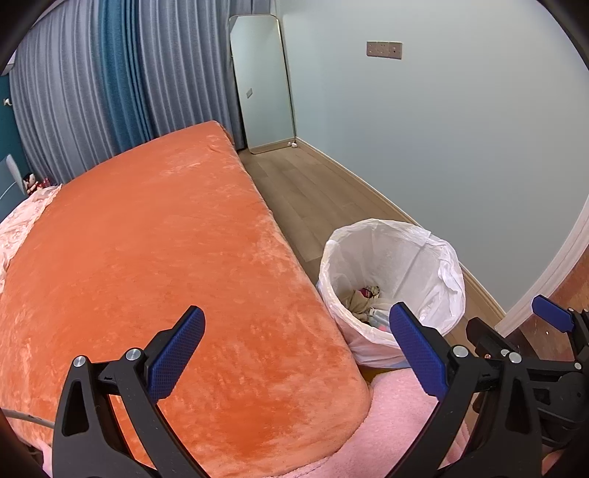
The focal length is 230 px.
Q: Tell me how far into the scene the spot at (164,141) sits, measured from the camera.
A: 45.3 in
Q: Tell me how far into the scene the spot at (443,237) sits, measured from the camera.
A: 37.1 in
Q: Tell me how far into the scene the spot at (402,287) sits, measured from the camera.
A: 18.6 in
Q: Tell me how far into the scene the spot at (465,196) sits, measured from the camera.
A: 29.7 in
